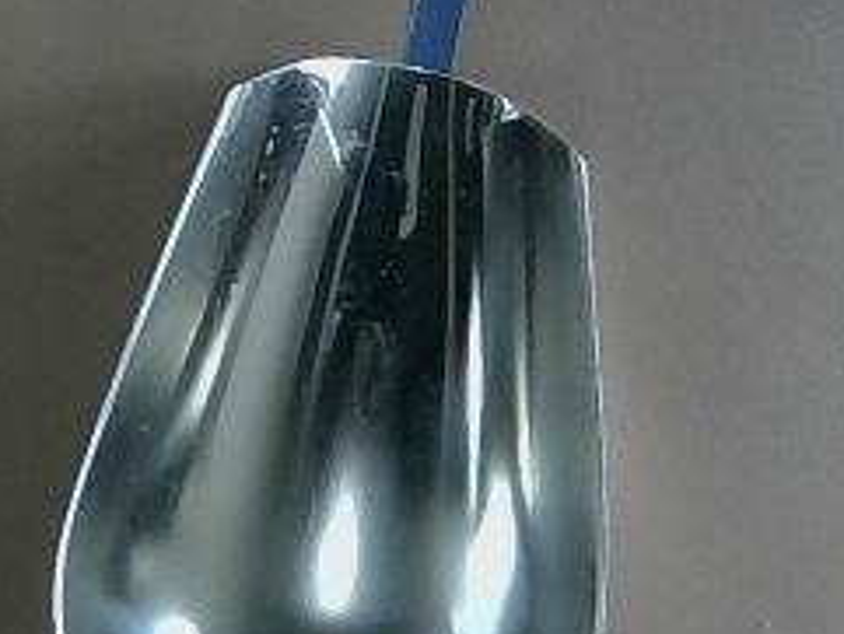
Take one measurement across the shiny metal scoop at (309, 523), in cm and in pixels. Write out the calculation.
Physical size ~ 10.0 cm
Endpoints: (89, 450), (604, 622)
Size in the image = sqrt((604 - 89)**2 + (622 - 450)**2) = 543 px
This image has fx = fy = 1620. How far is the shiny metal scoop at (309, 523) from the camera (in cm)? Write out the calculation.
Distance = focal length * physical size / size in the image = 1620 * 10.0 / 543 = 29.8 cm
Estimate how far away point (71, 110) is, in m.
0.33
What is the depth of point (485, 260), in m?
0.31
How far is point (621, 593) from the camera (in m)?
0.32
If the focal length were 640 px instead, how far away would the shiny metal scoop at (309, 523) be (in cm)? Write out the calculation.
Distance = focal length * physical size / size in the image = 640 * 10.0 / 543 = 11.8 cm
